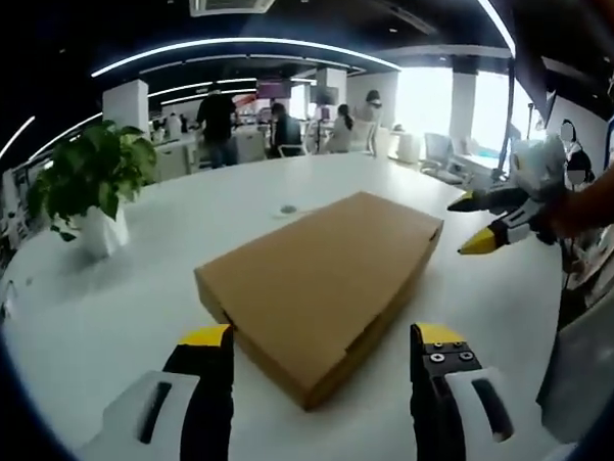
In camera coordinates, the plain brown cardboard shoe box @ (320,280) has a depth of 18.2 centimeters.
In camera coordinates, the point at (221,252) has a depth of 36.7 centimeters.
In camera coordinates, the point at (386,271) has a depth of 18.9 centimeters.
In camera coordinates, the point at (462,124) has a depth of 343.5 centimeters.
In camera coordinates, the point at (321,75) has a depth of 522.5 centimeters.
